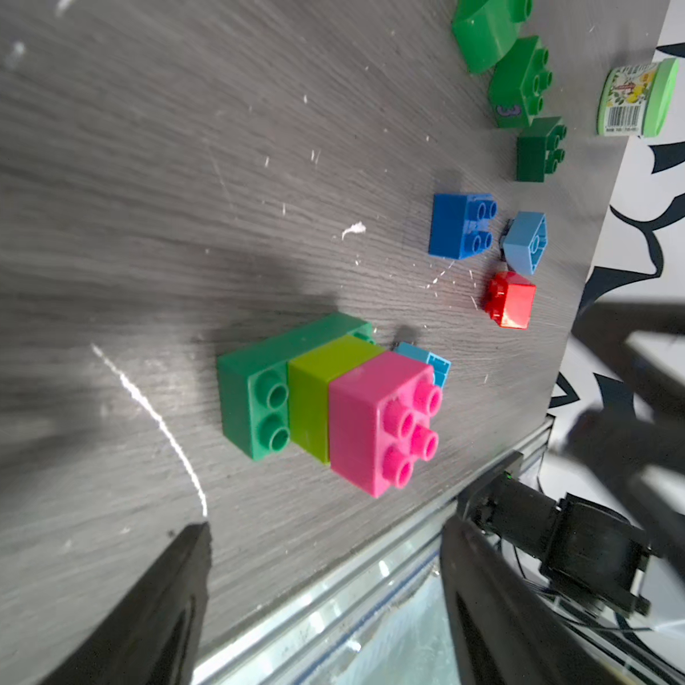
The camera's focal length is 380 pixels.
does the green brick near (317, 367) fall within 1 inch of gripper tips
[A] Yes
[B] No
[B] No
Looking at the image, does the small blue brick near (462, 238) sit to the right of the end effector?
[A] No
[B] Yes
[B] Yes
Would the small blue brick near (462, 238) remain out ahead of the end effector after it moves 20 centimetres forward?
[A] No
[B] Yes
[A] No
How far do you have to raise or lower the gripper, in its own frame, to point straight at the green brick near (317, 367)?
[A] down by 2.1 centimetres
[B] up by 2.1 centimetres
[B] up by 2.1 centimetres
